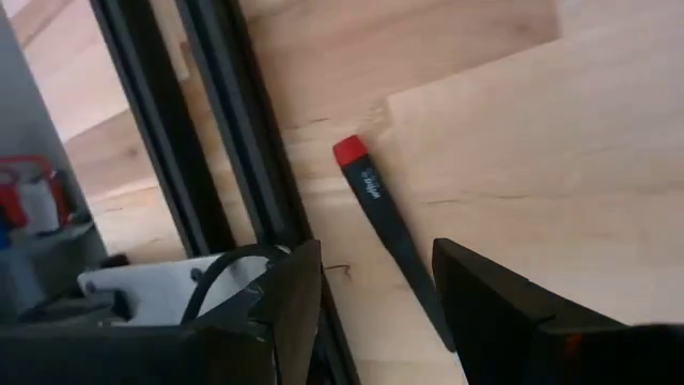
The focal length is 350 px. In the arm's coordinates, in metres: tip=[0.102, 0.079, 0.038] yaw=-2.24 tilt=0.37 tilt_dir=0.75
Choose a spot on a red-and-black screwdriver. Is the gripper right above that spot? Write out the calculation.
Red-and-black screwdriver: pixel (387, 235)
Spot straight below the gripper: (408, 208)
Gap right in the image ≈ -0.008 m
Gap up in the image ≈ -0.013 m
Image right, in the arm's axes = (cos(yaw), sin(yaw)) = (cos(-2.24), sin(-2.24)) = (-0.620, -0.784)
Image up, in the arm's axes = (-sin(yaw), cos(yaw)) = (0.784, -0.620)
Move = gap right * image right + gap up * image up = -0.008 * (-0.620, -0.784) + (-0.013) * (0.784, -0.620) = (-0.005, 0.014) m
New position = tip + move = (0.102, 0.079) + (-0.005, 0.014) = (0.097, 0.093) m
Distance to move = sqrt((-0.005)^2 + 0.014^2) = 0.015 m
Lined up (within 0.02 m)? 0.015 < 0.02, so yes
